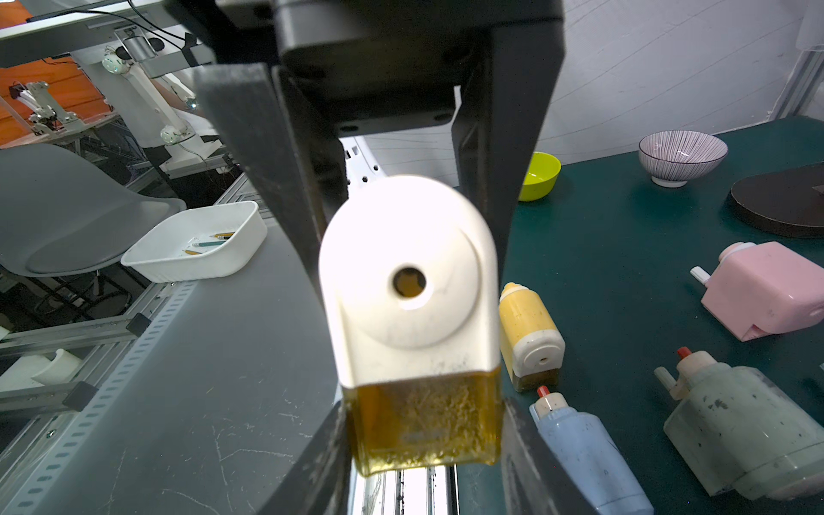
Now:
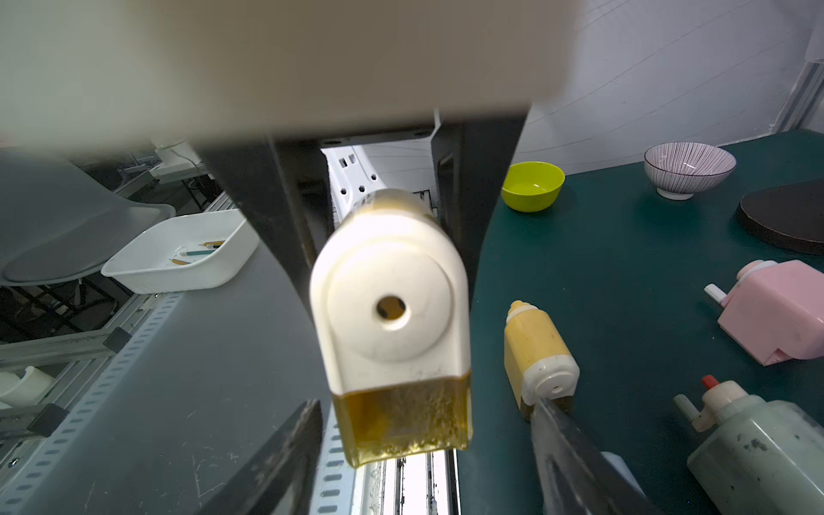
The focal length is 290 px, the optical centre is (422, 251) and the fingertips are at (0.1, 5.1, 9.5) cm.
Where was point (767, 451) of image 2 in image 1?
[727, 409]
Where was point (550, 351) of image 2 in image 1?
[538, 326]
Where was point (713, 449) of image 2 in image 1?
[683, 412]
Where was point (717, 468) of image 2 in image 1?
[687, 428]
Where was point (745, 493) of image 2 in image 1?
[709, 449]
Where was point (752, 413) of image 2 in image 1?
[717, 377]
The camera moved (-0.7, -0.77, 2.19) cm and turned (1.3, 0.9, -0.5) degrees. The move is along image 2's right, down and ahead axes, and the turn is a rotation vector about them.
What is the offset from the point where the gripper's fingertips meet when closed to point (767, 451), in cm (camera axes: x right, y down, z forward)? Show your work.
Same point in image 1: (727, 409)
Lens distortion: small
Without the rotation = (727, 409) rotated by (-1.3, -0.9, 0.5) degrees = (720, 418)
Parallax in x = 720 - 767 = -47 px
Pixels from centre = 720 - 422 = 298 px
Depth = (focal length * move right - pixels from centre * move ahead) / parallax = (290 * (-0.7) - 298 * 2.19) / (-47) = (-203 - 652.62) / (-47) = -855.62 / (-47) = 18.2 cm
Right of the camera ≈ 21.7 cm
Down from the camera ≈ 11.8 cm
From the fingertips = (right, down, depth) - fingertips = (21.7, 11.8, 18.2) - (0.1, 5.1, 9.5) = (21.6, 6.7, 8.7) cm
Is that point where the fingertips would close? no
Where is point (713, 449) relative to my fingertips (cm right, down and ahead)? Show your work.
Same point in image 1: (683, 412)
Lens distortion: small
Without the rotation = (683, 412) rotated by (-1.3, -0.9, 0.5) degrees = (677, 421)
Parallax in x = 677 - 713 = -36 px
Pixels from centre = 677 - 422 = 255 px
Depth = (focal length * move right - pixels from centre * move ahead) / parallax = (290 * (-0.7) - 255 * 2.19) / (-36) = (-203 - 558.45) / (-36) = -761.45 / (-36) = 21.2 cm
Right of the camera ≈ 21.2 cm
Down from the camera ≈ 13.7 cm
From the fingertips = (right, down, depth) - fingertips = (21.2, 13.7, 21.2) - (0.1, 5.1, 9.5) = (21.1, 8.6, 11.7) cm
Is that point where the fingertips would close? no
